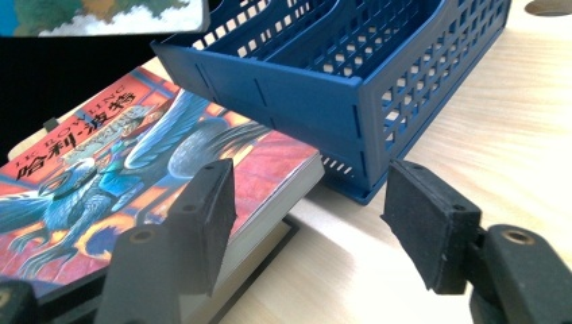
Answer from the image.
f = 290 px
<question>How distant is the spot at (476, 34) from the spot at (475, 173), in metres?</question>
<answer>About 0.135 metres</answer>
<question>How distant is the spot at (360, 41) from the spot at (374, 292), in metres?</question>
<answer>About 0.224 metres</answer>
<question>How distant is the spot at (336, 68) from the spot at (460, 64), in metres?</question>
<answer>About 0.103 metres</answer>
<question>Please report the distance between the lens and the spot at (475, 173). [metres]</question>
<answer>About 0.200 metres</answer>
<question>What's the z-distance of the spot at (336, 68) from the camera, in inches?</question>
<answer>About 10.4 inches</answer>
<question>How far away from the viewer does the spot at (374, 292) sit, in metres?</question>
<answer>About 0.166 metres</answer>
